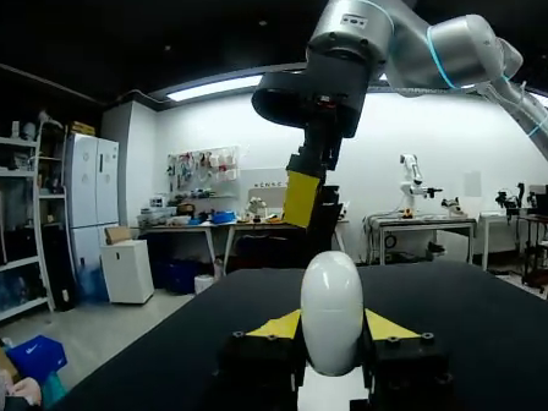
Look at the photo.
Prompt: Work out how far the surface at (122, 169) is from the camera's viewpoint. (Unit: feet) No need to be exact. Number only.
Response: 10

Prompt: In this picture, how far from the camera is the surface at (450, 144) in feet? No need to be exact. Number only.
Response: 9

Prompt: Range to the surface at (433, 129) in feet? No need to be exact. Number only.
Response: 9

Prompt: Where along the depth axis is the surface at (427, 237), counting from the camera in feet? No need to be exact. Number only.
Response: 9

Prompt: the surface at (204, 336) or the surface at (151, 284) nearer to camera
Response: surface at (204, 336)

